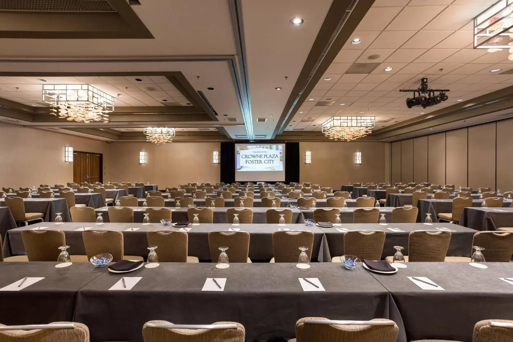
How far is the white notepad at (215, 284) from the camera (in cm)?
193.7
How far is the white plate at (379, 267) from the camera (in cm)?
213.5
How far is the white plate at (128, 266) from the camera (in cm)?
222.9
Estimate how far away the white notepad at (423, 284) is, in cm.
191.8
